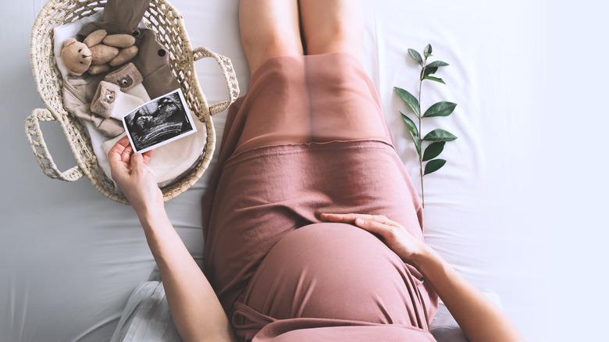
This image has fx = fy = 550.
The baby toy appears at a camera distance of 34.4 inches.
Looking at the ultrasound photo and the point at (507, 240), what sits nearer the lens is the ultrasound photo.
Relative to the camera, the point at (42, 284) sits at a depth of 34.7 inches.
